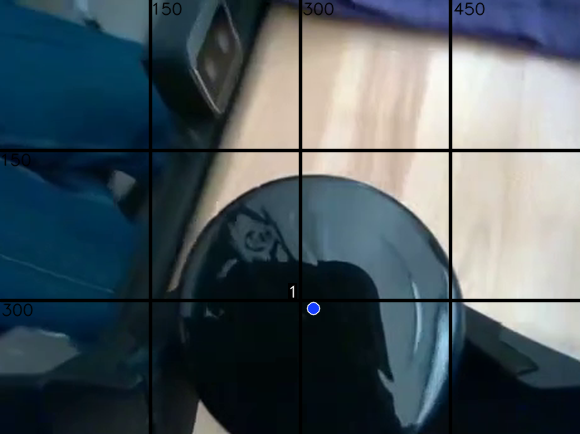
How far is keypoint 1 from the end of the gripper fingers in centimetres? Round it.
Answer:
I estimate 4 cm.
